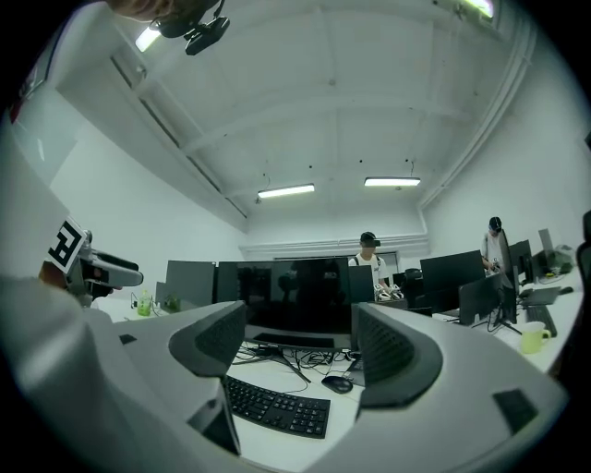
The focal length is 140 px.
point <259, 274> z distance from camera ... 1.9 feet
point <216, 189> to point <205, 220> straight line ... 3.0 feet
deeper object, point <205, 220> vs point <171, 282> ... point <205, 220>
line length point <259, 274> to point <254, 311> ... 0.5 feet
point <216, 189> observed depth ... 10.5 feet
